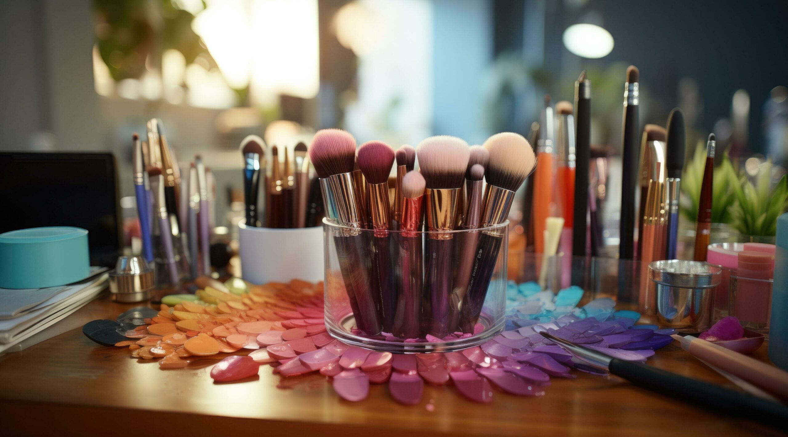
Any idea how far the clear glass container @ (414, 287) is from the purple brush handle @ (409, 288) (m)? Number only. 0.004
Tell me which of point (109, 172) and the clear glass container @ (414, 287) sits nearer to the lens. clear glass container @ (414, 287)
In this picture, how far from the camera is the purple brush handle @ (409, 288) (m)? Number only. 0.475
